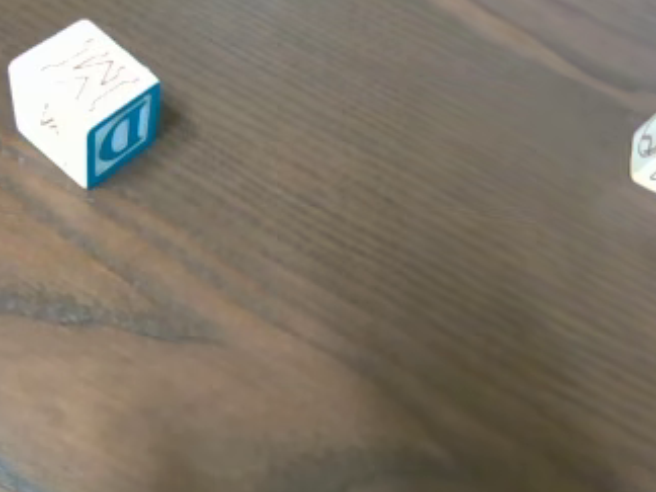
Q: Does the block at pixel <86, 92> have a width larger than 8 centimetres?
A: No.
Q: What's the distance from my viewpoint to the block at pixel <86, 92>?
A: 17.6 centimetres.
